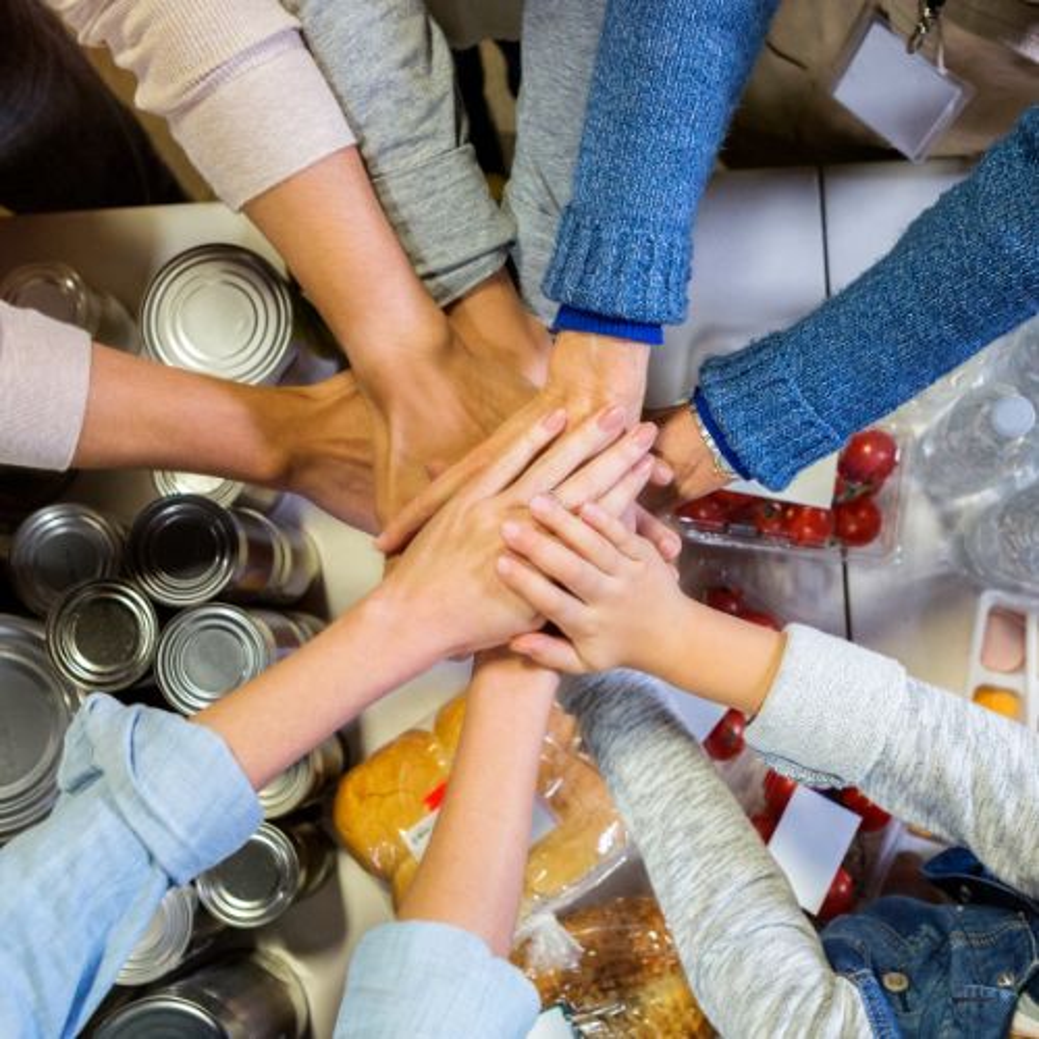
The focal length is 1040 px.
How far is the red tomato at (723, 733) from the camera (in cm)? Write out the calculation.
Edges: (743, 716), (713, 759)
Physical span ≈ 4.9 cm
Apparent span = √((743 - 713)² + (759 - 716)²) = 52 px
Depth = focal length · physical span / apparent span = 1040 · 4.9 / 52 = 98.0 cm
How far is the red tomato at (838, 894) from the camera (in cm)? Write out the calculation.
Edges: (846, 866), (819, 924)
Physical span ≈ 5.7 cm
Apparent span = √((846 - 819)² + (924 - 866)²) = 64 px
Depth = focal length · physical span / apparent span = 1040 · 5.7 / 64 = 92.6 cm
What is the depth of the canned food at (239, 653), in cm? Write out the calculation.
Edges: (163, 699), (290, 618)
Physical span ≈ 12.6 cm
Apparent span = √((290 - 163)² + (699 - 618)²) = 151 px
Depth = focal length · physical span / apparent span = 1040 · 12.6 / 151 = 86.8 cm
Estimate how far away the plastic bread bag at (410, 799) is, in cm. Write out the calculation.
Edges: (332, 808), (616, 808)
Physical span ≈ 25.9 cm
Apparent span = 616 - 332 = 284 px
Depth = focal length · physical span / apparent span = 1040 · 25.9 / 284 = 94.8 cm
